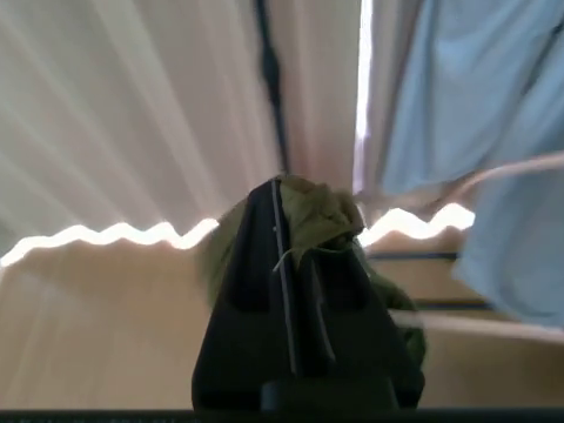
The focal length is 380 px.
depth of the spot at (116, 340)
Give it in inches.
Approx. 50.8 in.

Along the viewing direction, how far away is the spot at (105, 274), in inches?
Approx. 56.0 in.

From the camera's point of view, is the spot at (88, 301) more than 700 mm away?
Yes.

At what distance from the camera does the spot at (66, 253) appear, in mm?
Approx. 1497 mm.

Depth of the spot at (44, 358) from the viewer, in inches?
Approx. 51.0 in.

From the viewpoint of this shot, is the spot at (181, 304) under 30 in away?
No.

